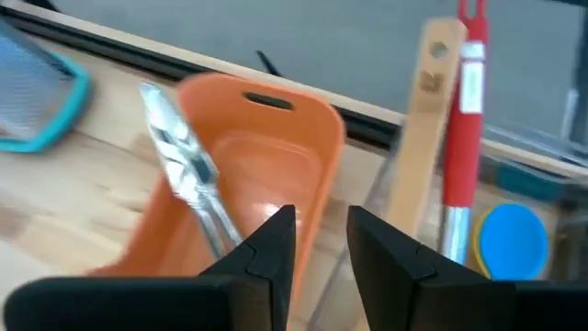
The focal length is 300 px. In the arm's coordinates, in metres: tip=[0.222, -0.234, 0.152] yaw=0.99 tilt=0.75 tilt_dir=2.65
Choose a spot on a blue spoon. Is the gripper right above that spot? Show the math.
Blue spoon: at (510, 241)
Going straight down, the gripper lands at: (323, 260)
Error right in the image: about 0.153 m
Error up in the image: about 0.013 m
Image right, in the arm's axes = (cos(yaw), sin(yaw)) = (cos(0.99), sin(0.99)) = (0.549, 0.836)
Image up, in the arm's axes = (-sin(yaw), cos(yaw)) = (-0.836, 0.549)
Move = error right * image right + error up * image up = 0.153 * (0.549, 0.836) + 0.013 * (-0.836, 0.549) = (0.073, 0.135) m
Target = tip + move = (0.222, -0.234) + (0.073, 0.135) = (0.295, -0.099) m
Length of the move = sqrt(0.073^2 + 0.135^2) = 0.153 m
Lined up (within 0.02 m)? 0.153 >= 0.02, so no
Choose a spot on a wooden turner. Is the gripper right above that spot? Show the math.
Wooden turner: at (424, 119)
Going straight down, the gripper lands at: (323, 260)
Error right in the image: about 0.062 m
Error up in the image: about 0.071 m
Image right, in the arm's axes = (cos(yaw), sin(yaw)) = (cos(0.99), sin(0.99)) = (0.549, 0.836)
Image up, in the arm's axes = (-sin(yaw), cos(yaw)) = (-0.836, 0.549)
Move = error right * image right + error up * image up = 0.062 * (0.549, 0.836) + 0.071 * (-0.836, 0.549) = (-0.025, 0.091) m
Target = tip + move = (0.222, -0.234) + (-0.025, 0.091) = (0.197, -0.143) m
Length of the move = sqrt((-0.025)^2 + 0.091^2) = 0.094 m
Lined up (within 0.02 m)? 0.094 >= 0.02, so no
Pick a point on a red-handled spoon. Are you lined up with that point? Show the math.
Red-handled spoon: at (464, 109)
Going straight down, the gripper lands at: (323, 260)
Error right in the image: about 0.085 m
Error up in the image: about 0.073 m
Image right, in the arm's axes = (cos(yaw), sin(yaw)) = (cos(0.99), sin(0.99)) = (0.549, 0.836)
Image up, in the arm's axes = (-sin(yaw), cos(yaw)) = (-0.836, 0.549)
Move = error right * image right + error up * image up = 0.085 * (0.549, 0.836) + 0.073 * (-0.836, 0.549) = (-0.014, 0.111) m
Target = tip + move = (0.222, -0.234) + (-0.014, 0.111) = (0.208, -0.123) m
Length of the move = sqrt((-0.014)^2 + 0.111^2) = 0.112 m
Lined up (within 0.02 m)? 0.112 >= 0.02, so no
